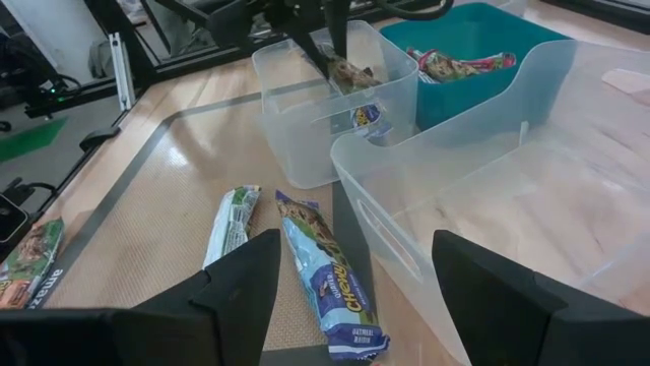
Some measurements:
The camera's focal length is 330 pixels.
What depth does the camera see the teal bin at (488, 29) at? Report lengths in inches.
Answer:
15.0
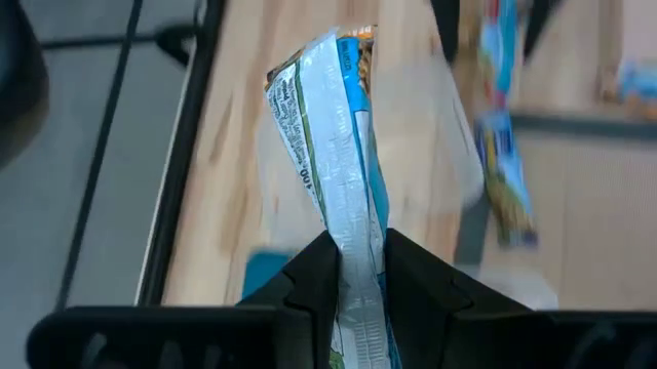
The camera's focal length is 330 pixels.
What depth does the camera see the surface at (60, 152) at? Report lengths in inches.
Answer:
63.3
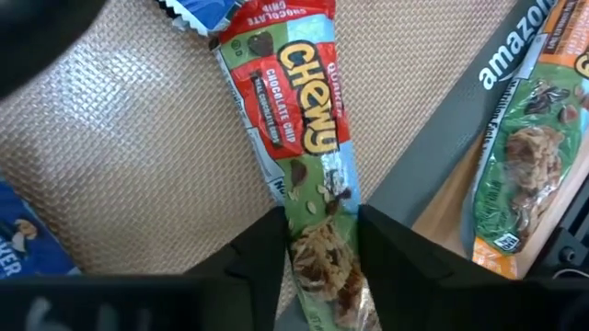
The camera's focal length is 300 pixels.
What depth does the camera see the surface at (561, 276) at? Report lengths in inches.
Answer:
5.8
